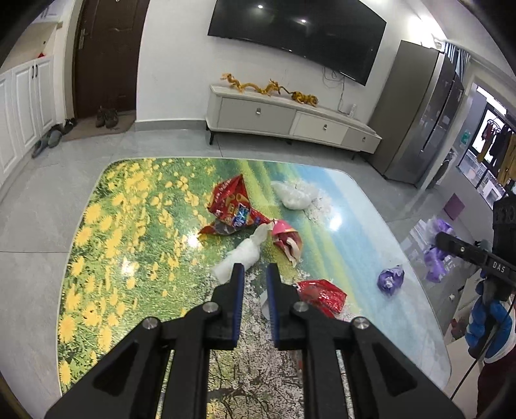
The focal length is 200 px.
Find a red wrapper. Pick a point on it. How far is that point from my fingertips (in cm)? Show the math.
Where the fingertips would meet: pixel (254, 269), depth ≈ 13.1 cm
Red wrapper: pixel (230, 204), depth ≈ 25.8 cm
Ahead = object depth − fingertip depth = 25.8 − 13.1 = 12.7 cm
Right of the fingertips ≈ -3.3 cm
Down from the fingertips ≈ -5.2 cm
Total distance = √(ahead² + right² + down²) = √(12.7² + (-3.3)² + (-5.2)²) = 14.1 cm
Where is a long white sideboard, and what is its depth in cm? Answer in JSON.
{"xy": [248, 112], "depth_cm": 126.1}
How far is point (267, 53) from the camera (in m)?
1.161
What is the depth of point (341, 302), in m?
0.209
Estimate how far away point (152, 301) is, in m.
0.178
